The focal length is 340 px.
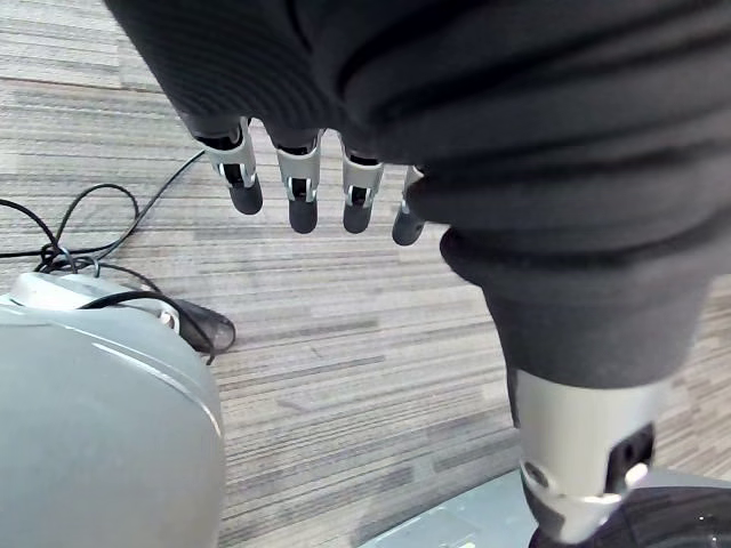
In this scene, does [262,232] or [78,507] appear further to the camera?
[262,232]

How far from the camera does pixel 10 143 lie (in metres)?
0.479

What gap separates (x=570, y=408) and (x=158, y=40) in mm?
101

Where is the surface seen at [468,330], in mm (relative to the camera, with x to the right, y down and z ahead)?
(210, 100, 774)

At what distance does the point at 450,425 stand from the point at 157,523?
673 millimetres

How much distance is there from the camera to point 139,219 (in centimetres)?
53.6

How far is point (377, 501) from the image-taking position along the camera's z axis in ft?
2.038

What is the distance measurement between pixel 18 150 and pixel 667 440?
1.599 meters

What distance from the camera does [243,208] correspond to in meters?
0.164

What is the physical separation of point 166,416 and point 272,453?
47.8cm

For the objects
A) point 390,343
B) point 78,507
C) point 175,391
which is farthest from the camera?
point 390,343

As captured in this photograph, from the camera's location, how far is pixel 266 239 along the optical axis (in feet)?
2.029

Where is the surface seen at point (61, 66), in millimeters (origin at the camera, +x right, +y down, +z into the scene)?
(-486, -340, 522)

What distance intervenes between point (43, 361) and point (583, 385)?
0.175 meters

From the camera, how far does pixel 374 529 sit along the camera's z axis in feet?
1.995

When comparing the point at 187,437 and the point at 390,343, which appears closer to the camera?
the point at 187,437

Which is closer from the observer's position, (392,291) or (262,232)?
(262,232)

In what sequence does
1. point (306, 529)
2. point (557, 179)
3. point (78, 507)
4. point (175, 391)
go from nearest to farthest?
1. point (557, 179)
2. point (78, 507)
3. point (175, 391)
4. point (306, 529)

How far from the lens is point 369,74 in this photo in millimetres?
50

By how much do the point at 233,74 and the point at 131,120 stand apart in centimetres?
65.2

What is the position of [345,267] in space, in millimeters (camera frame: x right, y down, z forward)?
(-59, -36, 675)

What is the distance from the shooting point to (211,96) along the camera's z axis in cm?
7.3

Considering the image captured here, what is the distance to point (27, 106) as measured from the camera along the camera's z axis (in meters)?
0.496
